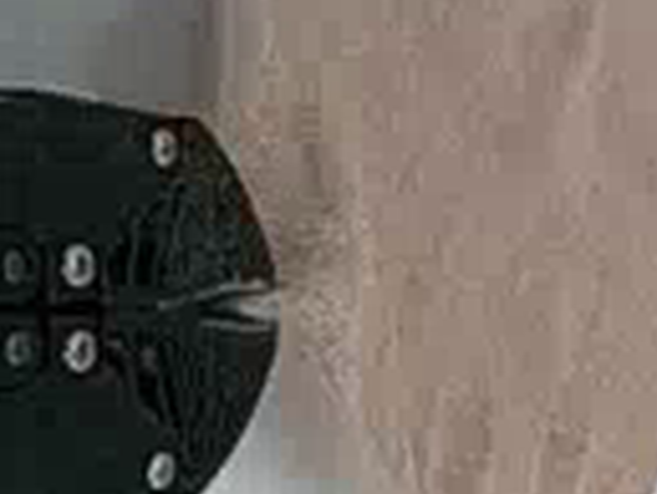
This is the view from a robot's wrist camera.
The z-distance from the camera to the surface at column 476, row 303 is 37 cm.
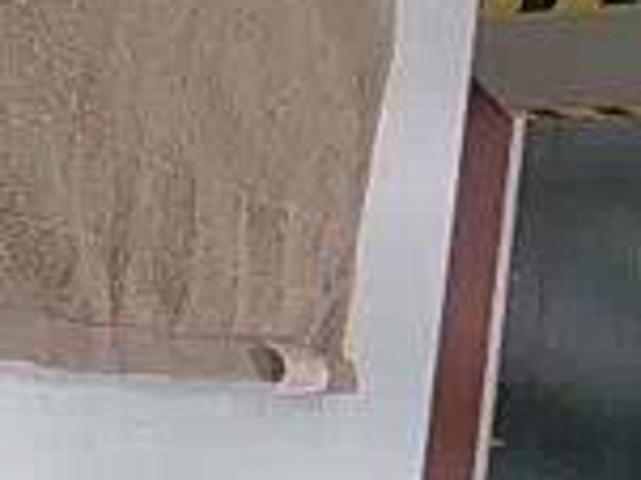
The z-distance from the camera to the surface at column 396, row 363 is 48 cm.
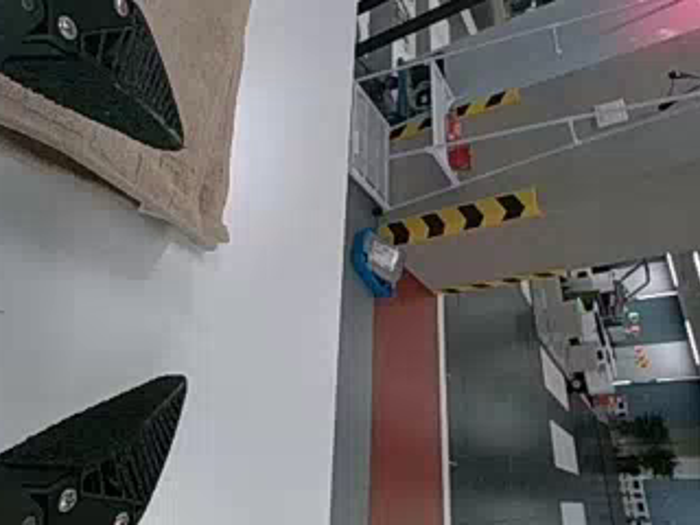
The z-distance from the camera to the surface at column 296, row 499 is 35 cm.
